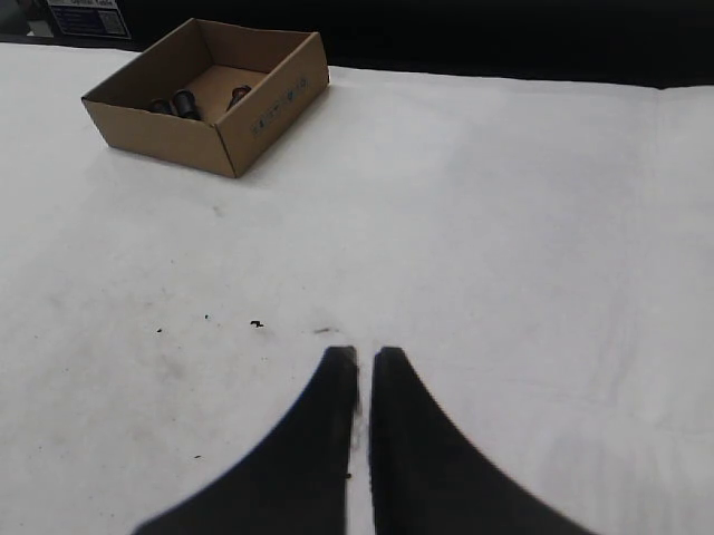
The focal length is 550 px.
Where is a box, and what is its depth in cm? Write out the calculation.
Location: (209, 58)
Opposite edges: (138, 152), (303, 32)
Apparent span = √((303 - 138)² + (152 - 32)²) = 204 px
Real span ≈ 19.8 cm
Depth = focal length · real span / apparent span = 550 · 19.8 / 204 = 53.4 cm
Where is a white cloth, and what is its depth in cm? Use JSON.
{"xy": [511, 231], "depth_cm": 36.2}
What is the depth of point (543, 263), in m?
0.34
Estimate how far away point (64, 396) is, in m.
0.33
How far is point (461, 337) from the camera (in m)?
0.31
